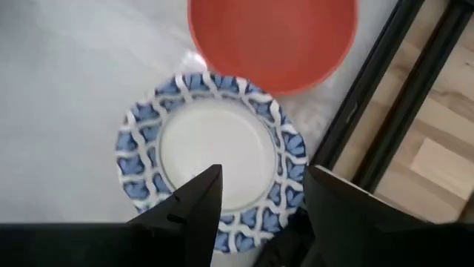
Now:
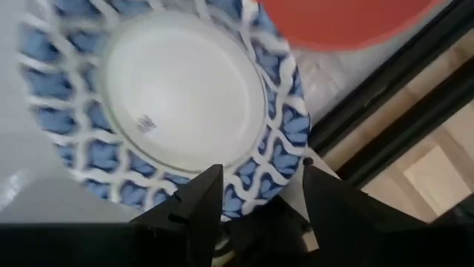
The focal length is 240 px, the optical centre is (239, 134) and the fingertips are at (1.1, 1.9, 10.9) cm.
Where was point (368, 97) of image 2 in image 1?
[347, 114]
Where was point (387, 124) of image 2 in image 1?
[376, 132]
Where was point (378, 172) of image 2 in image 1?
[384, 171]
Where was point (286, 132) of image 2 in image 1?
[289, 150]
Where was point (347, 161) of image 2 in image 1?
[357, 170]
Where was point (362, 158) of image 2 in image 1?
[366, 163]
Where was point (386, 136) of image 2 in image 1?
[377, 140]
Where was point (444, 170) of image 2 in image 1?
[443, 156]
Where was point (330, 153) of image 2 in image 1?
[337, 165]
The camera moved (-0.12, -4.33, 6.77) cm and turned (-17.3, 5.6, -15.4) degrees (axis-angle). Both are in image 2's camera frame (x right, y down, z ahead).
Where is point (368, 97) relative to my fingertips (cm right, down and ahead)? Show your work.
In image 1: (347, 114)
Lens distortion: small
Without the rotation = (347, 114) rotated by (17.3, -5.6, 15.4) degrees = (336, 68)
Shift in x = 336 - 368 = -32 px
Pixels from centre = 336 - 239 = 97 px
Depth = (focal length * move right - pixels from centre * move ahead) / shift = (240 * (-0.12) - 97 * 6.77) / (-32) = (-28.8 - 656.69) / (-32) = -685.49 / (-32) = 21.4 cm
Right of the camera = (x - centre x) * depth / focal length = (368 - 239) * 21.4 / 240 = 11.5 cm
Down from the camera = (y - centre y) * depth / focal length = (97 - 134) * 21.4 / 240 = -3.3 cm
From the fingertips = (right, down, depth) - fingertips = (11.5, -3.3, 21.4) - (1.1, 1.9, 10.9) = (10.4, -5.2, 10.5) cm
Is that point where the fingertips would close? no
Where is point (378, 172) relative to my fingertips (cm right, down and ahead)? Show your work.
In image 1: (384, 171)
Lens distortion: small
Without the rotation = (384, 171) rotated by (17.3, -5.6, 15.4) degrees = (347, 131)
Shift in y = 131 - 172 = -41 px
Pixels from centre = 131 - 134 = -3 px
Depth = (focal length * move down - pixels from centre * move ahead) / shift = (240 * (-4.33) - (-3) * 6.77) / (-41) = (-1039.2 - (-20.31)) / (-41) = -1018.89 / (-41) = 24.9 cm
Right of the camera ≈ 14.6 cm
Down from the camera ≈ 4.0 cm
From the fingertips = (right, down, depth) - fingertips = (14.6, 4.0, 24.9) - (1.1, 1.9, 10.9) = (13.5, 2.1, 14.0) cm
Is that point where the fingertips would close? no
